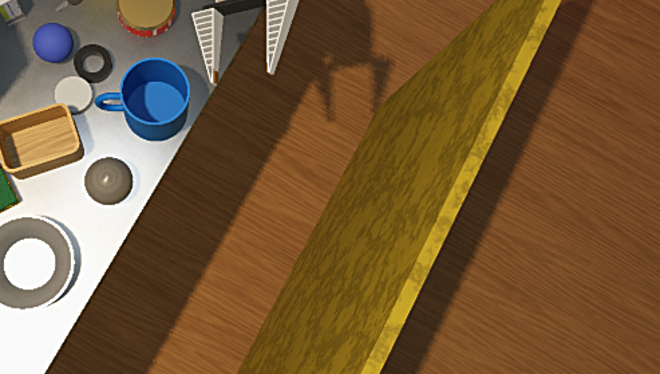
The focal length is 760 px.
Which is further off, the spot at <364, 0> or the bowl located at <24, 263>?
the spot at <364, 0>
So how far away from us is the spot at <46, 2> in this picture?
around 1.060 m
what depth is the cap located at <74, 94> at
around 1.030 m
